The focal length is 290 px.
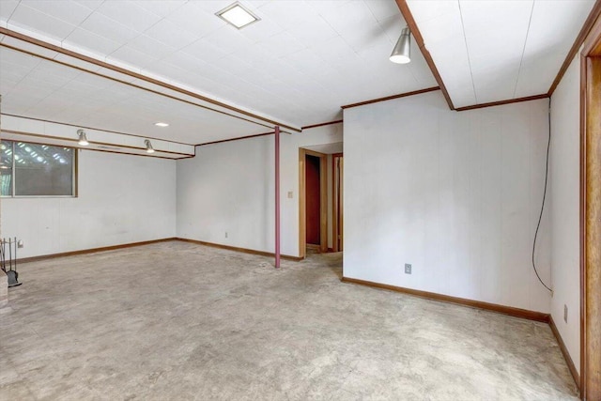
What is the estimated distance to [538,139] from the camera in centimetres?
297

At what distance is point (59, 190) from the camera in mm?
6066

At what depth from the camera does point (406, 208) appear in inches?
146

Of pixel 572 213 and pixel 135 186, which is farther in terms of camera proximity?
pixel 135 186

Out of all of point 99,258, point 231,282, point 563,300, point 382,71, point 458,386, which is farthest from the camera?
point 99,258

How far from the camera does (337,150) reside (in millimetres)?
5848

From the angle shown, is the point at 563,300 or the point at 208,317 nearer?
the point at 563,300

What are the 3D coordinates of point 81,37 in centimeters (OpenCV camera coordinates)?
(-176, -131, 231)

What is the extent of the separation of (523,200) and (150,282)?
16.1 feet

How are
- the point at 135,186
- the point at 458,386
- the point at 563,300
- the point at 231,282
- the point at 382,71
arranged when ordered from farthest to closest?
the point at 135,186, the point at 231,282, the point at 382,71, the point at 563,300, the point at 458,386

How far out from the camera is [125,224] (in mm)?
7133

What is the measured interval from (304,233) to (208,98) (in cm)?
305

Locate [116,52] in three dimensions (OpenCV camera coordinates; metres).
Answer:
(-1.62, -1.31, 2.55)

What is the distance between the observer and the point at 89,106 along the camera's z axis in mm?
4051

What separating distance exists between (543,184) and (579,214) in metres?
1.18

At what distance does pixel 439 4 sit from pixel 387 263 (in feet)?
9.85

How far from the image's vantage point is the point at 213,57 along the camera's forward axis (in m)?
2.68

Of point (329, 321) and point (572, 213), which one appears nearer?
point (572, 213)

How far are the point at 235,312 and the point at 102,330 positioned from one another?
1252 millimetres

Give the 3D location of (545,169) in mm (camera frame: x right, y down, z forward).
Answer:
(2488, -315, 2939)

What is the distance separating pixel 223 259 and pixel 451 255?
4.04 metres

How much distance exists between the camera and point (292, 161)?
5602 millimetres

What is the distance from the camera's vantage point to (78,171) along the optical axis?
6.27 m
